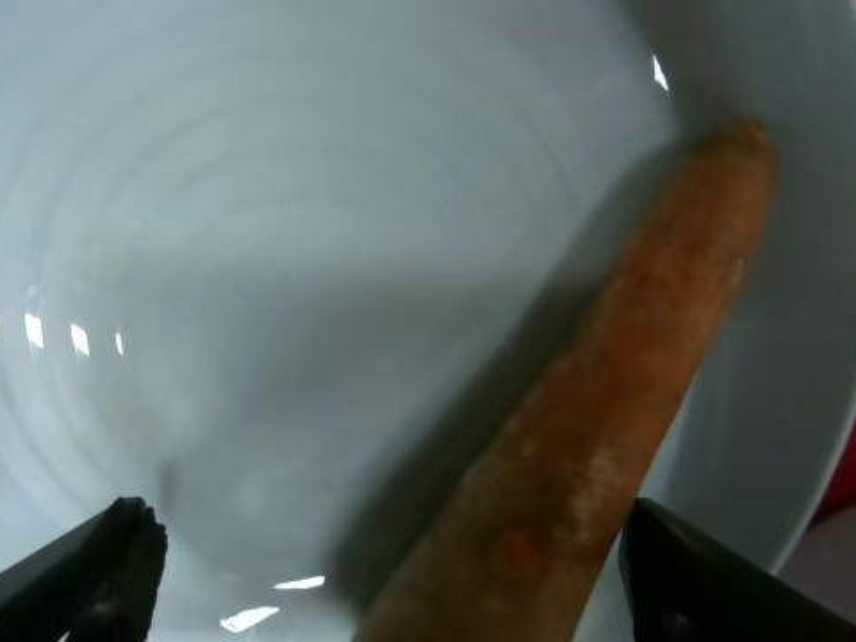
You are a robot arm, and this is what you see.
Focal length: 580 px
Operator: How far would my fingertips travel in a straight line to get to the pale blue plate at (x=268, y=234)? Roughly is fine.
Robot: 2 inches.
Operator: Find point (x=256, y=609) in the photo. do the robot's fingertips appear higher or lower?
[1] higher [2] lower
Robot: [1] higher
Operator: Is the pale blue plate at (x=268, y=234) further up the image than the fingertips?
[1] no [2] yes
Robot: [2] yes
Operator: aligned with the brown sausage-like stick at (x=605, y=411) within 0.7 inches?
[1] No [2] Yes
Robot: [1] No
